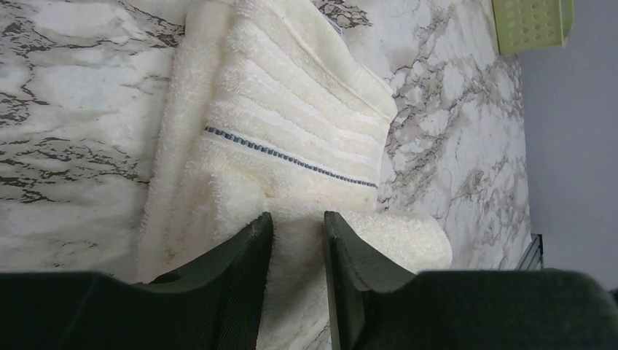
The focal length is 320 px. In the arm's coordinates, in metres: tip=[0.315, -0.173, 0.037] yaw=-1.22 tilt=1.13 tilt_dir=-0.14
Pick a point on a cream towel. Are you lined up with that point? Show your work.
Cream towel: pixel (280, 111)
Going straight down, the gripper lands at: (296, 218)
Offset right in the picture: about -0.007 m
Offset up in the picture: about 0.050 m
Picture right, in the arm's axes = (cos(yaw), sin(yaw)) = (cos(-1.22), sin(-1.22)) = (0.344, -0.939)
Picture up, in the arm's axes = (-sin(yaw), cos(yaw)) = (0.939, 0.344)
Move = offset right * picture right + offset up * picture up = -0.007 * (0.344, -0.939) + 0.050 * (0.939, 0.344) = (0.045, 0.024) m
Target = tip + move = (0.315, -0.173) + (0.045, 0.024) = (0.360, -0.149) m
Length of the move = sqrt(0.045^2 + 0.024^2) = 0.051 m
Lined up (within 0.02 m)? 0.051 >= 0.02, so no
